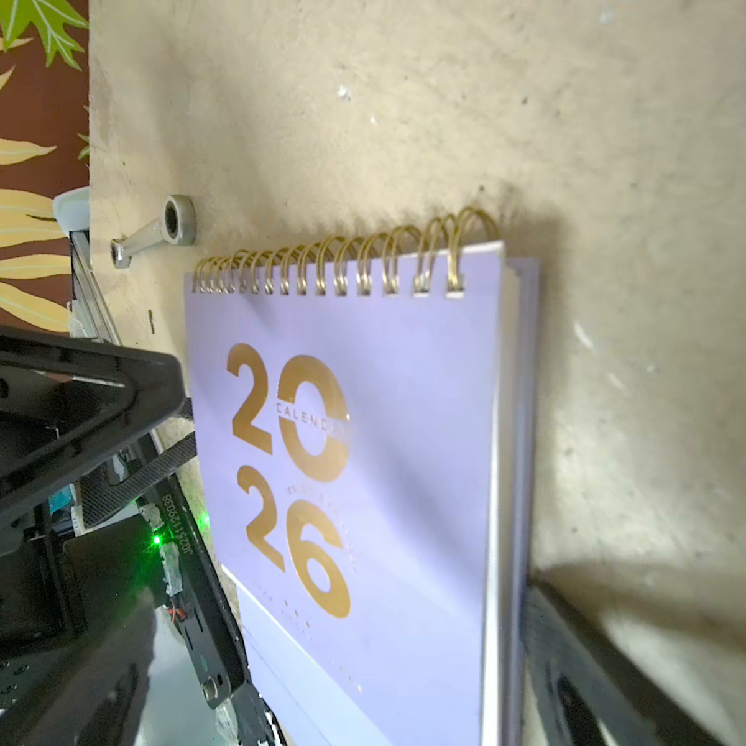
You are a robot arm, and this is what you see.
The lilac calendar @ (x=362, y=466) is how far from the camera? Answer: Looks like 113 mm.
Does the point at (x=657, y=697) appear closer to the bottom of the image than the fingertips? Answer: Yes.
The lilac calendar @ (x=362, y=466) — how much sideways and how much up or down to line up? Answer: Adjust 6 mm to the right and 16 mm up.
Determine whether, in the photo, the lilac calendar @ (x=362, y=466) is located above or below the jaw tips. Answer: In the photo, the lilac calendar @ (x=362, y=466) is above the jaw tips.
